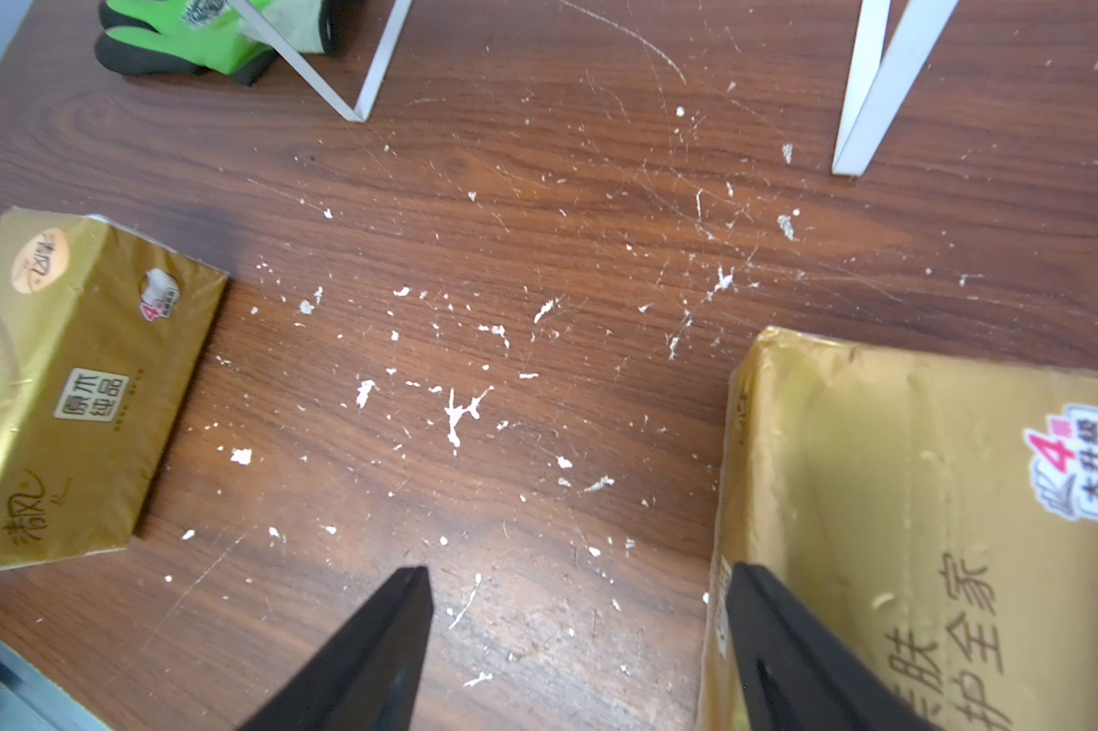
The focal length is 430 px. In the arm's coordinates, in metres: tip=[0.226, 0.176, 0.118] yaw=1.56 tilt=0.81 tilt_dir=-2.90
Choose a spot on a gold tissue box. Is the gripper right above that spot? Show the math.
Gold tissue box: at (58, 369)
Where the gripper would land: (634, 546)
Error right in the picture ≈ -0.269 m
Error up in the picture ≈ 0.073 m
Picture right, in the arm's axes = (cos(yaw), sin(yaw)) = (cos(1.56), sin(1.56)) = (0.011, 1.000)
Picture up, in the arm's axes = (-sin(yaw), cos(yaw)) = (-1.000, 0.011)
Move = error right * picture right + error up * picture up = -0.269 * (0.011, 1.000) + 0.073 * (-1.000, 0.011) = (-0.076, -0.268) m
New position = tip + move = (0.226, 0.176) + (-0.076, -0.268) = (0.150, -0.092) m
Length of the move = sqrt((-0.076)^2 + (-0.268)^2) = 0.279 m
Lined up (within 0.02 m)? 0.279 >= 0.02, so no
